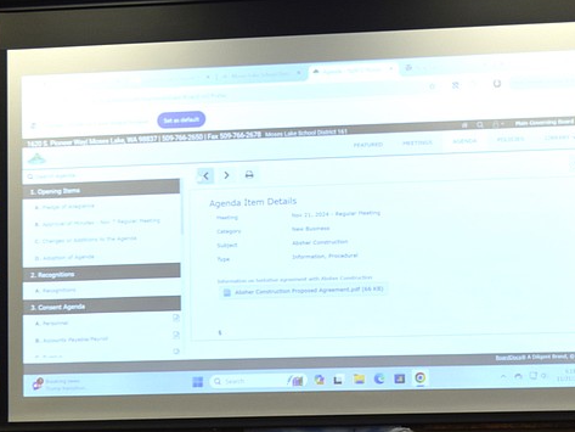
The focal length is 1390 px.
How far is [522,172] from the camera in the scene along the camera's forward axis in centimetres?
580

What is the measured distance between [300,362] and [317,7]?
152 cm

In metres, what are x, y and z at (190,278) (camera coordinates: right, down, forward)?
(-0.42, 0.26, 5.92)

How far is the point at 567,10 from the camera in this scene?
591 cm

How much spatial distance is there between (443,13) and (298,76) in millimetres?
666

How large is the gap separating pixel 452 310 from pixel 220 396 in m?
1.04

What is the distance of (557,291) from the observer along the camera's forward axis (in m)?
5.71

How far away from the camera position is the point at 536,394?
5687mm

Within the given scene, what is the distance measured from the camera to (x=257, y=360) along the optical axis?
5.84 metres

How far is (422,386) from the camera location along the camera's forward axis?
18.8 ft

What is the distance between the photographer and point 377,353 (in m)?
5.78

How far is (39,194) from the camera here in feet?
19.8

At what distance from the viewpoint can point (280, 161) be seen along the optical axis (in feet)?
19.5

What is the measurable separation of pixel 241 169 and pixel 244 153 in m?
0.07

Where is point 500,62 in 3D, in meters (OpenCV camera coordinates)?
(0.89, -0.64, 5.90)

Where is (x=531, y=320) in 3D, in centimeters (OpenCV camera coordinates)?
(101, 43, 572)

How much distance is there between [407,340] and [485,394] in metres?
0.39

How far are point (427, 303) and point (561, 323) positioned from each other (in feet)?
1.81
